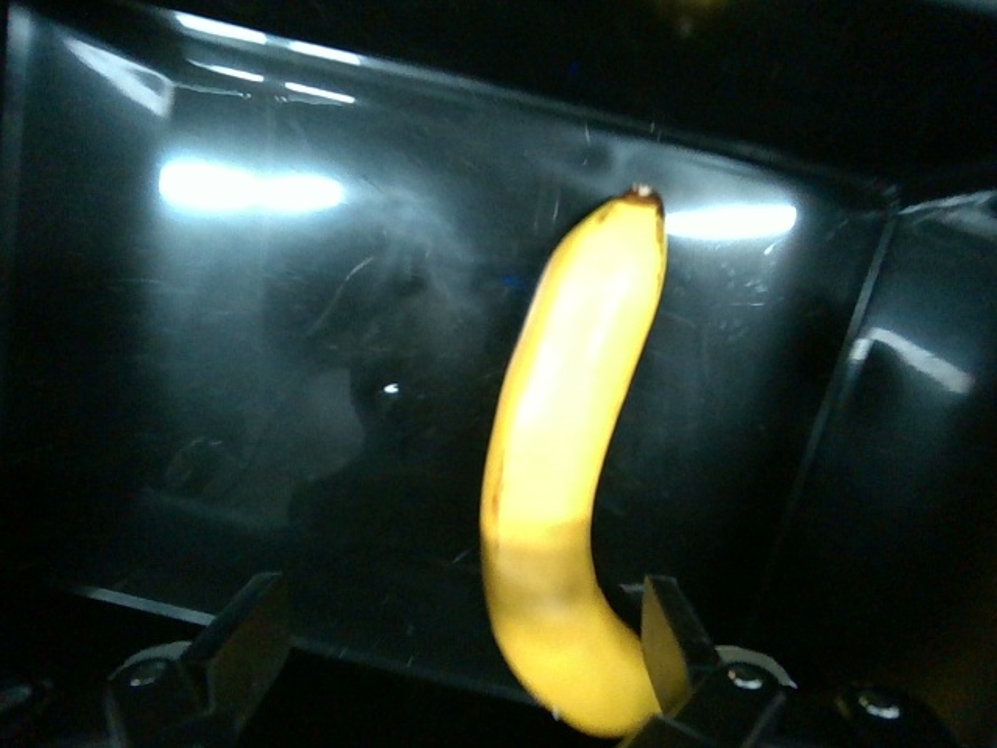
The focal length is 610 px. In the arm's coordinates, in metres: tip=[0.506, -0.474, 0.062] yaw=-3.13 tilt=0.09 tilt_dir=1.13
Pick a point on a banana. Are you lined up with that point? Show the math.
Banana: at (569, 452)
Spot straight below the gripper: (475, 558)
Gap right in the image ≈ 0.029 m
Gap up in the image ≈ 0.038 m
Image right, in the arm's axes = (cos(yaw), sin(yaw)) = (cos(-3.13), sin(-3.13)) = (-1.000, -0.012)
Image up, in the arm's axes = (-sin(yaw), cos(yaw)) = (0.012, -1.000)
Move = gap right × image right + gap up × image up = 0.029 × (-1.000, -0.012) + 0.038 × (0.012, -1.000) = (-0.029, -0.038) m
Goal = tip + move = (0.506, -0.474) + (-0.029, -0.038) = (0.477, -0.512) m
Length of the move = √((-0.029)² + (-0.038)²) = 0.048 m
Lined up (within 0.02 m)? 0.048 ≥ 0.02, so no
